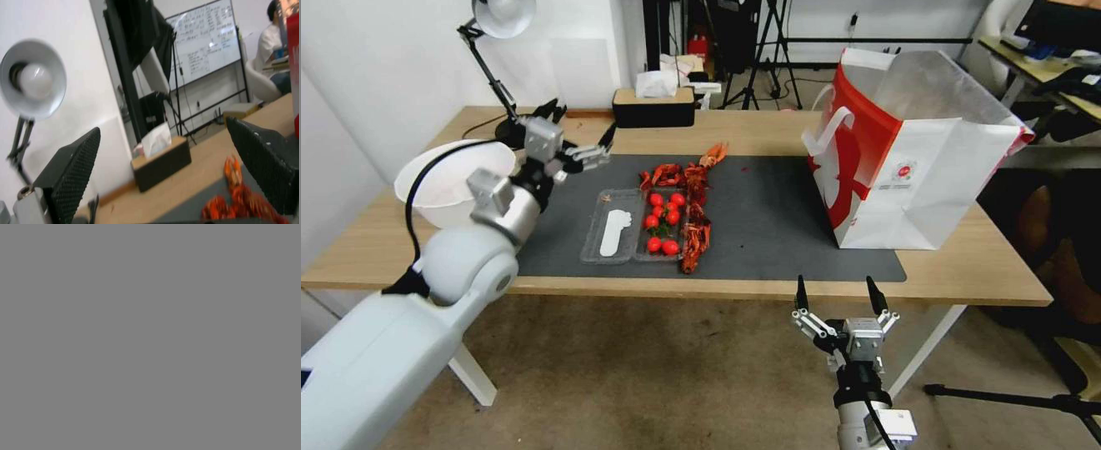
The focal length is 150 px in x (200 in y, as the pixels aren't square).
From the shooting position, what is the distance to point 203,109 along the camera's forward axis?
2.98 metres

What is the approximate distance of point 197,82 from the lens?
9.474 feet

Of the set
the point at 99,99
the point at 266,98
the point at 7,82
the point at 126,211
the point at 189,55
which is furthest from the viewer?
the point at 189,55

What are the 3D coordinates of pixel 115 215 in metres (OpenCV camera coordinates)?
(-0.115, 0.261, 0.514)

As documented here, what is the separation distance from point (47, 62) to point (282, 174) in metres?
0.41

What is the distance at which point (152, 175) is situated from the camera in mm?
563

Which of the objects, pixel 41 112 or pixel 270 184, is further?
pixel 41 112

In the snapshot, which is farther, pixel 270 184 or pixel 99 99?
pixel 99 99

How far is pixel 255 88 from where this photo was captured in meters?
2.05

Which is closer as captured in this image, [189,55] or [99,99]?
[99,99]

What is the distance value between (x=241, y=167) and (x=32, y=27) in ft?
2.63

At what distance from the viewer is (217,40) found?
2.71 metres

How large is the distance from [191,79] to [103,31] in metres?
1.58

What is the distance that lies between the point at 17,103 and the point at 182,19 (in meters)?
2.64

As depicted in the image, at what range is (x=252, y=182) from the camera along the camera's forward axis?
1.341ft

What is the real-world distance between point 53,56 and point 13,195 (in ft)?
1.65

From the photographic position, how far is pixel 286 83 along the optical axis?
165.4 cm

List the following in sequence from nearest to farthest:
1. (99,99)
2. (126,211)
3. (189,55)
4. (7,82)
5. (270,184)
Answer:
(270,184) → (7,82) → (126,211) → (99,99) → (189,55)

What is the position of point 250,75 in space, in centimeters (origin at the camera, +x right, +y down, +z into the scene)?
(140.0, -39.3, 206.7)

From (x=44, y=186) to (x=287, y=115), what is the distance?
843 millimetres

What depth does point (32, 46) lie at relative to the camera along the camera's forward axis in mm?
292

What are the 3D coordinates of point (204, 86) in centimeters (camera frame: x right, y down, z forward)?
(108.0, -39.1, 293.2)

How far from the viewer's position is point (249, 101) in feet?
9.80
